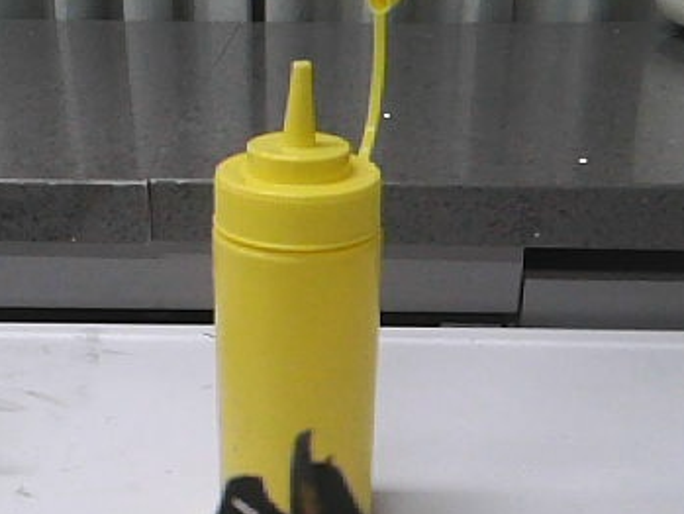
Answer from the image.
(1) distance camera the bottle at pixel (296, 324)
Measure in centimetres. Number only.
Solution: 33.5
(2) distance camera the point at (487, 28)
Measure in centimetres. Number only.
Solution: 111.1
(3) distance camera the point at (6, 383)
Measure in centimetres. Number only.
Solution: 52.2
(4) distance camera the point at (18, 330)
Measure in centimetres. Number only.
Solution: 58.4
(5) distance camera the point at (34, 169)
Measure in centimetres. Number only.
Solution: 58.0
(6) distance camera the point at (524, 161)
Measure in centimetres. Number only.
Solution: 61.1
(7) Along the viewing direction, how far away is the point at (404, 26) in centimetres? Number only.
Solution: 112.5
(8) Give the depth of the point at (418, 424) relative to the camera. Measure in centimetres. Number only.
Solution: 49.7
